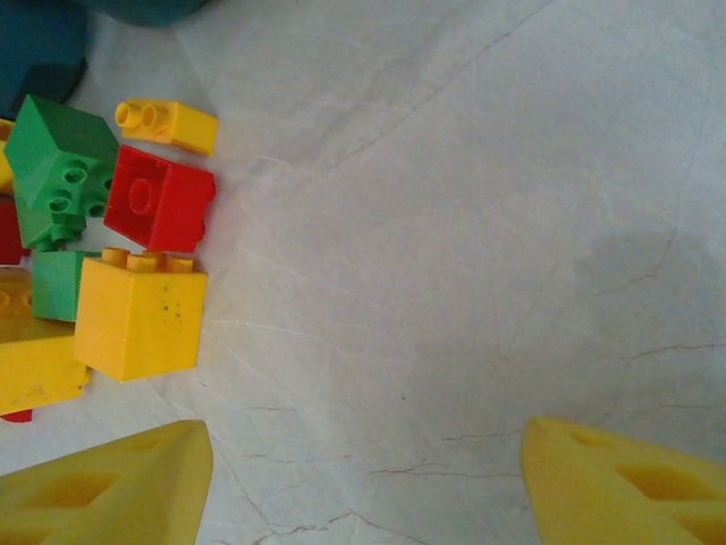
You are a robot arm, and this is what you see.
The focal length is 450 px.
Input: Is it true that the yellow block seen at (x=140, y=312) is anywhere but the left half of the image?
Output: No
Input: Swinging the camera left or right: which one points it more away from the yellow block seen at (x=140, y=312)?
Output: Right
Input: Would the red block seen at (x=160, y=199) have to move leftward in the picture to reach its centre?
Output: No
Input: If the red block seen at (x=160, y=199) were pushed a little toward the left edge of the frame, would it get farther from the centre?
Output: Yes
